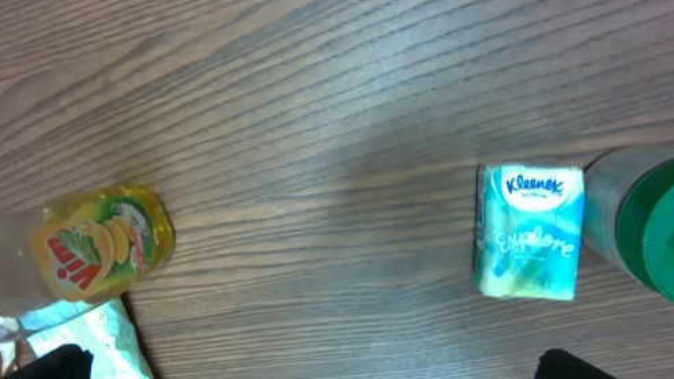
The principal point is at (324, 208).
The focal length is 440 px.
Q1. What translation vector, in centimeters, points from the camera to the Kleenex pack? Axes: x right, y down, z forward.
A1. (11.3, -0.6, 23.8)

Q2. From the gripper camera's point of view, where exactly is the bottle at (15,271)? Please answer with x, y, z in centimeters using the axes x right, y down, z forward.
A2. (-13.3, 2.8, 18.8)

